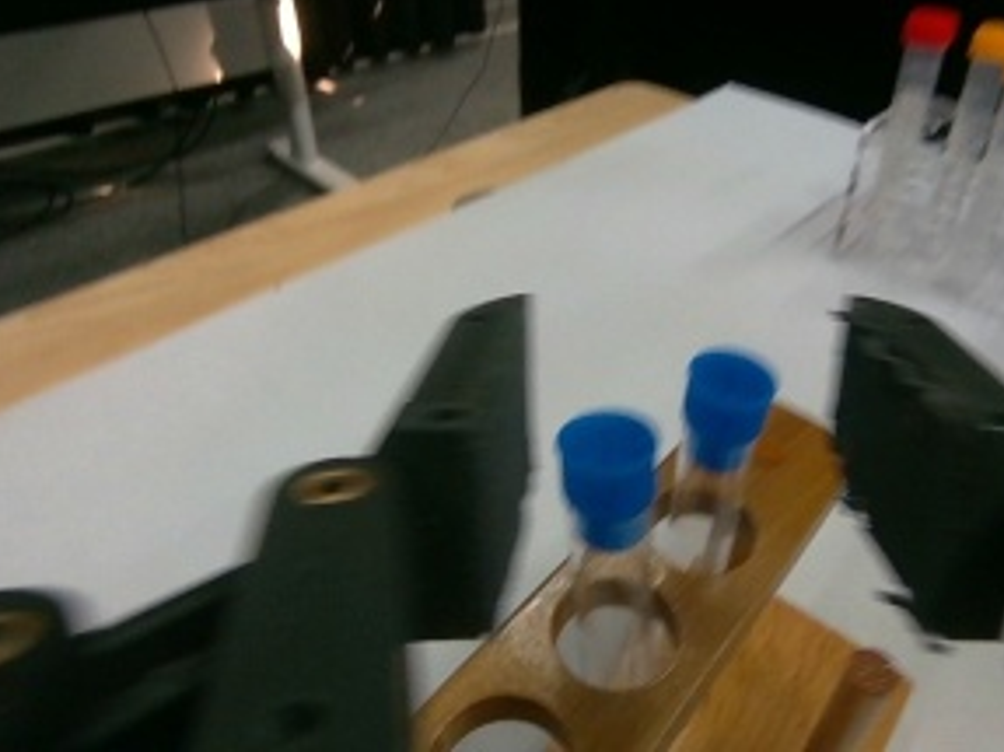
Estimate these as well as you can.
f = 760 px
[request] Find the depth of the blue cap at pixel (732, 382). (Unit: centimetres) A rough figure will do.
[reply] It's about 14 cm away.
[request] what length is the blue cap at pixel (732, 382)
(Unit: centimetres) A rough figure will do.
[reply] Somewhere around 2 cm.
